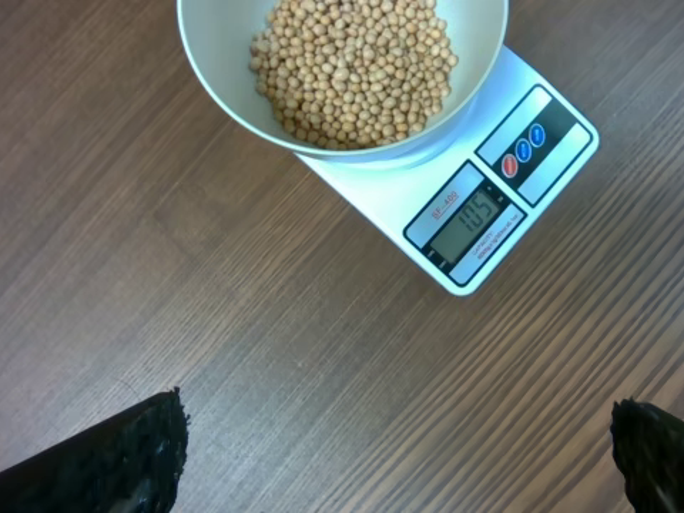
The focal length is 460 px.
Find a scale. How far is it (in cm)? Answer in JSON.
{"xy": [459, 197], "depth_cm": 30.6}
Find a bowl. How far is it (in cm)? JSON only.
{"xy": [221, 23], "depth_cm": 25.6}
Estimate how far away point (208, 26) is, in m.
0.244
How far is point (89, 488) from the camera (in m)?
0.068
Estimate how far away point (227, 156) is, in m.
0.328
